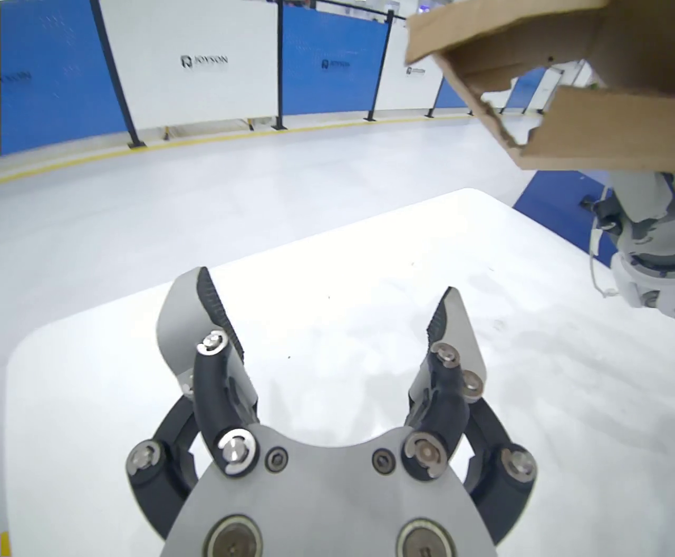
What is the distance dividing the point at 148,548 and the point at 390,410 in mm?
246

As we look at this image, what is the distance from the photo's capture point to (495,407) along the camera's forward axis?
0.968 ft

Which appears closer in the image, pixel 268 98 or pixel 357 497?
pixel 357 497

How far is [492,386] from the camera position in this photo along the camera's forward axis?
0.314m

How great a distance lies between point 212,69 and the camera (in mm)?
2103

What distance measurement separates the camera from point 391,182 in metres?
2.231

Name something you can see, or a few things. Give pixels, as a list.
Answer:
- carton [554,78]

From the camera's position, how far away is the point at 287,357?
0.306m

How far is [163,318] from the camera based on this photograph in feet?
0.292

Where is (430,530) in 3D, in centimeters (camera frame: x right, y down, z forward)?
(2.1, 5.0, 4.8)

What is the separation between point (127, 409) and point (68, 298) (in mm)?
1290

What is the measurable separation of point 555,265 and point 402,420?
0.512 metres

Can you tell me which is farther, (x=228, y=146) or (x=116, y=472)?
(x=228, y=146)

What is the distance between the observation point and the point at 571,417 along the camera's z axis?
29.5 cm

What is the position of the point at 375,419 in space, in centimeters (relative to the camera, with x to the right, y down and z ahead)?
(5.2, 14.6, 27.1)

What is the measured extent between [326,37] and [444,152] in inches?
69.95

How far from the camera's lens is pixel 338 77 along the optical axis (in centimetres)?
283.4

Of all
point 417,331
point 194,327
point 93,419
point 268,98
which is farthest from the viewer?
point 268,98
